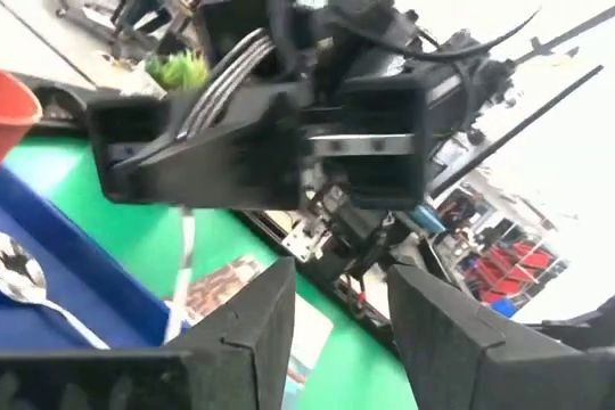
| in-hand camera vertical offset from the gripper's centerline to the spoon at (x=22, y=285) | 0.085 m down |
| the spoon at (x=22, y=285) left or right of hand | left |
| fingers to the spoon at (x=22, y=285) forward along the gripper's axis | 0.128 m |
